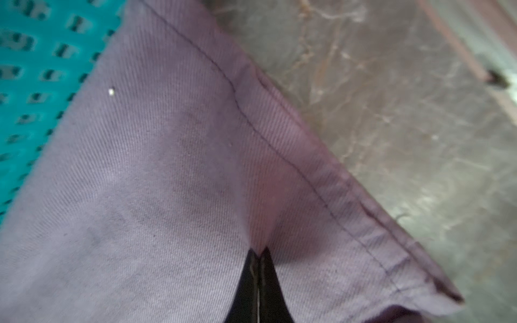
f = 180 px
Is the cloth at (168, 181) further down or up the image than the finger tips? up
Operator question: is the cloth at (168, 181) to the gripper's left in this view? yes
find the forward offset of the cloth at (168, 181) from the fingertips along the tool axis roughly 1.8cm
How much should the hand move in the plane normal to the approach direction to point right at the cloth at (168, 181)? left: 4.7cm, then up: 3.4cm
